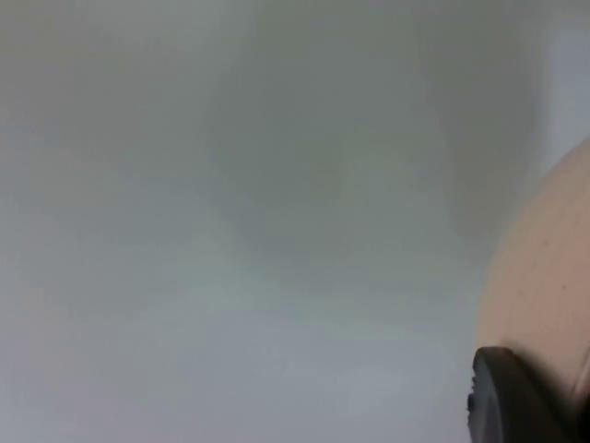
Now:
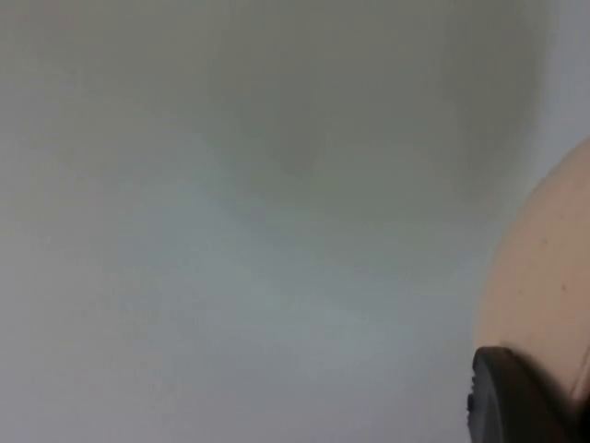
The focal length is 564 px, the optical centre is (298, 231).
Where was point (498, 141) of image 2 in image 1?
[481, 214]
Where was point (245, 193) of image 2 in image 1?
[238, 310]
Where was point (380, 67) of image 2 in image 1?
[350, 168]
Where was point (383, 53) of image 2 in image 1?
[350, 154]
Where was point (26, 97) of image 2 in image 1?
[12, 264]
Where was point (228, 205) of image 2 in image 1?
[223, 325]
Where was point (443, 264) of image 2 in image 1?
[450, 341]
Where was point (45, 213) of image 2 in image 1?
[46, 368]
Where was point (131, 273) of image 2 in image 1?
[138, 409]
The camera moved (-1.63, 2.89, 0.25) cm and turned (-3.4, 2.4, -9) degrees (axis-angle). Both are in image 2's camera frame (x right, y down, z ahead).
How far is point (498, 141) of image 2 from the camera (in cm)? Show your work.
In image 1: (481, 214)
Lens distortion: small
Corrected for the turn = (481, 214) rotated by (3.4, -2.4, 9) degrees = (459, 208)
Parallax in y = 208 − 141 = 67 px
Pixels from centre = 208 − 231 = -23 px
Depth = (focal length × move down − pixels from centre × move ahead) / parallax = (564 × 2.89 − (-23) × 0.25) / 67 = (1629.96 − (-5.75)) / 67 = 1635.71 / 67 = 24.4 cm
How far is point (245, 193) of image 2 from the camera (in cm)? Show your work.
In image 1: (238, 310)
Lens distortion: small
Corrected for the turn = (238, 310) rotated by (3.4, -2.4, 9) degrees = (205, 264)
Parallax in y = 264 − 193 = 71 px
Pixels from centre = 264 − 231 = 33 px
Depth = (focal length × move down − pixels from centre × move ahead) / parallax = (564 × 2.89 − 33 × 0.25) / 71 = (1629.96 − 8.25) / 71 = 1621.71 / 71 = 22.8 cm
